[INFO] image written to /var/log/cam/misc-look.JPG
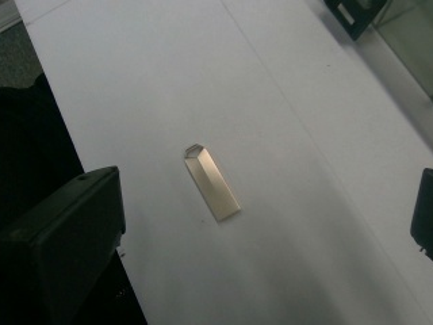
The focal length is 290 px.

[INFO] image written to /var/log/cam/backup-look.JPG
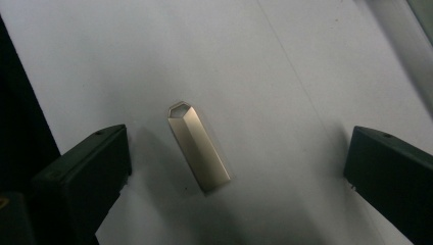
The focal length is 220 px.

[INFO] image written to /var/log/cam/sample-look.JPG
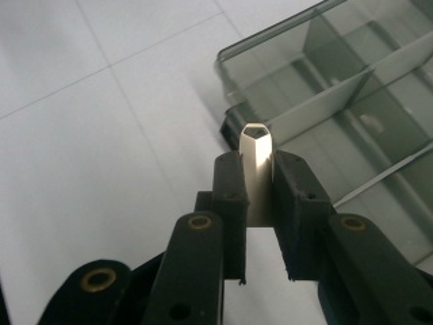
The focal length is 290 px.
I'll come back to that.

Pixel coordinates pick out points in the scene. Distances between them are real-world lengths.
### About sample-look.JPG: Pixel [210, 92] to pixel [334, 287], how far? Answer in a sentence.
They're about 15.4 cm apart.

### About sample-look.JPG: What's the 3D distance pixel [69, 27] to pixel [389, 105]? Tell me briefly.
roughly 22.6 cm

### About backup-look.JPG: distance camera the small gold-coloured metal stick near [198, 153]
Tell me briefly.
Roughly 9.5 cm.

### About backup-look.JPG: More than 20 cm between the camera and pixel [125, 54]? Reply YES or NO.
NO

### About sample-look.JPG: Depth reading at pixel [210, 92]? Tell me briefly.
Looks like 19.6 cm.

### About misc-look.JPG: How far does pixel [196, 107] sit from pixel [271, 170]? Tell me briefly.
Straight line: 5.0 cm.

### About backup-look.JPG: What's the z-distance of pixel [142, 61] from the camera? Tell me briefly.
Approximately 10.0 cm.

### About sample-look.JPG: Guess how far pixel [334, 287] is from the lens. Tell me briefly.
6.5 cm, roughly.

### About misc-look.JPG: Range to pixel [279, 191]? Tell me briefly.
13.8 cm, roughly.

